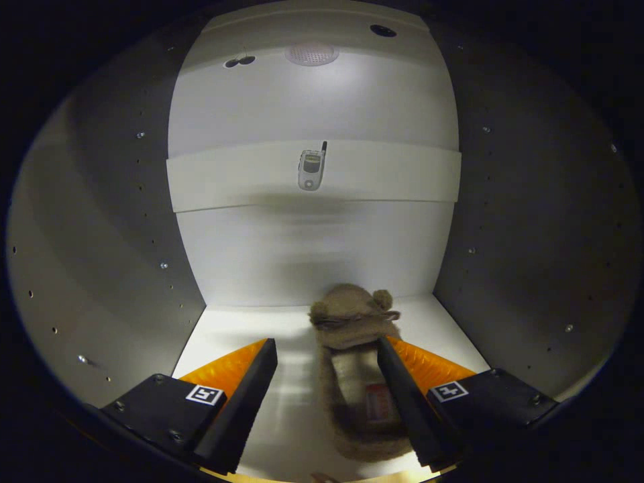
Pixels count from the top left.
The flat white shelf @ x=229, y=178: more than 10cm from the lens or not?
Yes
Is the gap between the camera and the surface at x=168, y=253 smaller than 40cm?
Yes
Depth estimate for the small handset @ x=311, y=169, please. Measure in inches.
Somewhere near 8.8in.
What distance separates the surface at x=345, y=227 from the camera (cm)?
About 25.3cm from the camera.
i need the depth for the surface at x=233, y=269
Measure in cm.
About 26.9cm from the camera.
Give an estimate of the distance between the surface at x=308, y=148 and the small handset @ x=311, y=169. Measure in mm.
approx 27mm
